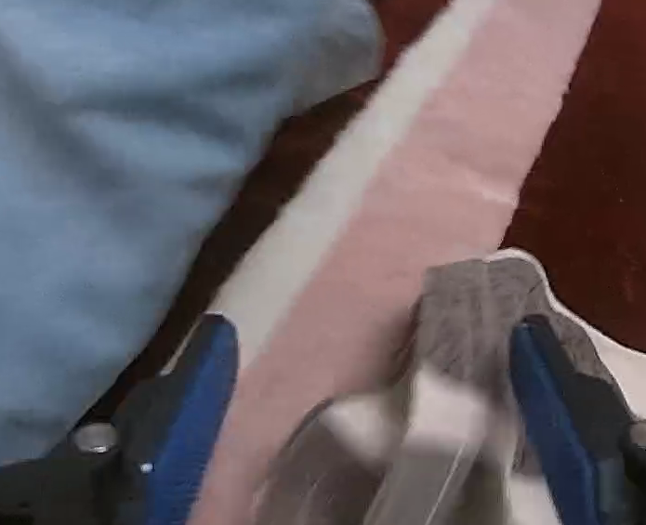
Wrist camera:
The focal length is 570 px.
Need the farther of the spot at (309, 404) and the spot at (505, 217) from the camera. That would be the spot at (505, 217).
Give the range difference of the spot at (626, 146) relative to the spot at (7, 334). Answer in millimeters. 103 mm farther.
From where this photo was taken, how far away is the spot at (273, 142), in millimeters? It's 235 mm away.
